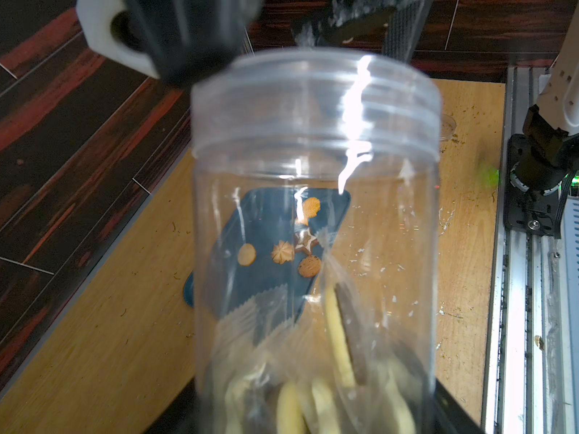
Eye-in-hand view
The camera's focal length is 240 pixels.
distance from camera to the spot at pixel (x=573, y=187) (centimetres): 34.2
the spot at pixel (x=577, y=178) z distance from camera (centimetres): 33.3
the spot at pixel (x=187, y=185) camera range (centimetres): 59.7
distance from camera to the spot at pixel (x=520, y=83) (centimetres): 50.6
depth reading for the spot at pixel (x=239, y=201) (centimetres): 10.2
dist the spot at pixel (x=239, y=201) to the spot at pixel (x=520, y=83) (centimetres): 73.0
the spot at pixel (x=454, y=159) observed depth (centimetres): 45.9
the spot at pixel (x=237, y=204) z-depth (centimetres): 10.4
